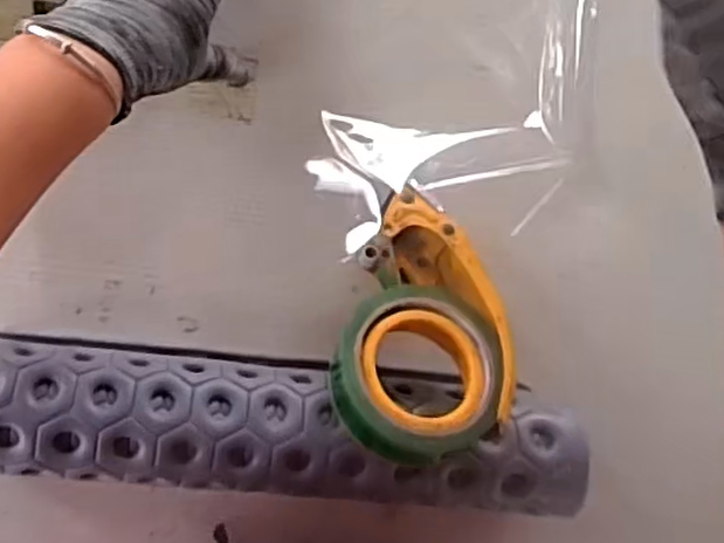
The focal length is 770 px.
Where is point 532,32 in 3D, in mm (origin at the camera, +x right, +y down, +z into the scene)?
(117, -165, 527)

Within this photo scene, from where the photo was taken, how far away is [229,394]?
18.68 inches

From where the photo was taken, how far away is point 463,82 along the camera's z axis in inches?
20.97

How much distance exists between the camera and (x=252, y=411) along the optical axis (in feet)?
1.552

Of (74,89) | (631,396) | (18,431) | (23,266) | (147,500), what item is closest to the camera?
(74,89)

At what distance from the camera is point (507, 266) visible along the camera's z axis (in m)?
0.582

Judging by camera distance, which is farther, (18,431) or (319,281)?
(319,281)

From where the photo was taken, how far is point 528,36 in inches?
20.75

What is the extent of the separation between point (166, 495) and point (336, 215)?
0.223 m

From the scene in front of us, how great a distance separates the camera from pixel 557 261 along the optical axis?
0.587m

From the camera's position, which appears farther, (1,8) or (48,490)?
(48,490)

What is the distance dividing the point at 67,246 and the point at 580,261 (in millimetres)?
368

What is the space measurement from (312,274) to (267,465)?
0.131 m

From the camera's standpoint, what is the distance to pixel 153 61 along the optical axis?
1.294 feet

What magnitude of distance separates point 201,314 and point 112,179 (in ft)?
0.356

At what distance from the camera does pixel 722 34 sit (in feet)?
1.165

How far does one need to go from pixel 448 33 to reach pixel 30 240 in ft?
1.041

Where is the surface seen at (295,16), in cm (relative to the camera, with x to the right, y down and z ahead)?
(-4.6, -17.5, 51.2)

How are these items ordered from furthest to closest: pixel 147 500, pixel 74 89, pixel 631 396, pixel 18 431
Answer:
pixel 631 396 → pixel 147 500 → pixel 18 431 → pixel 74 89

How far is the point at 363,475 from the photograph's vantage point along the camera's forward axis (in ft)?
1.601

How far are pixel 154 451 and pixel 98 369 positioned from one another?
0.058m

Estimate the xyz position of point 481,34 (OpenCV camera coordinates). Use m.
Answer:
(0.083, -0.166, 0.531)

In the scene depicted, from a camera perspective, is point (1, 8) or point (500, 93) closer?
point (1, 8)
